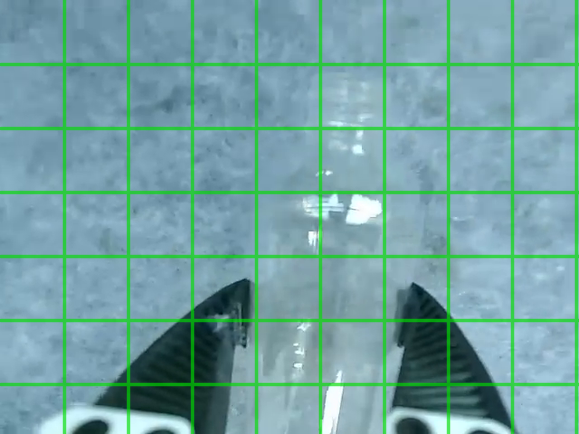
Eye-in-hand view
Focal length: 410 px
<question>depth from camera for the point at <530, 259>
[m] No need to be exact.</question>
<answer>It's 0.14 m away.</answer>
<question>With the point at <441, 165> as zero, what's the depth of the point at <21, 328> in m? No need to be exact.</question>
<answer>It's 0.03 m farther away.</answer>
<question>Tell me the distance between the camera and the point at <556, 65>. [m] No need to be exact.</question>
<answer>Roughly 0.12 m from the viewpoint.</answer>
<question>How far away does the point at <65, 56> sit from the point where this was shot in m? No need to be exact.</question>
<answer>It's about 0.12 m away.</answer>
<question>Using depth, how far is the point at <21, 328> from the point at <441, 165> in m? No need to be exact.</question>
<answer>It's about 0.17 m.</answer>
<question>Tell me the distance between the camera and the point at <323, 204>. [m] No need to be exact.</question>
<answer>Roughly 0.12 m from the viewpoint.</answer>
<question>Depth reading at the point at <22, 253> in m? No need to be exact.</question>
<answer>About 0.14 m from the camera.</answer>
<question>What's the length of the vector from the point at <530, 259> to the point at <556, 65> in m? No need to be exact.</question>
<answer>The distance is about 0.06 m.</answer>
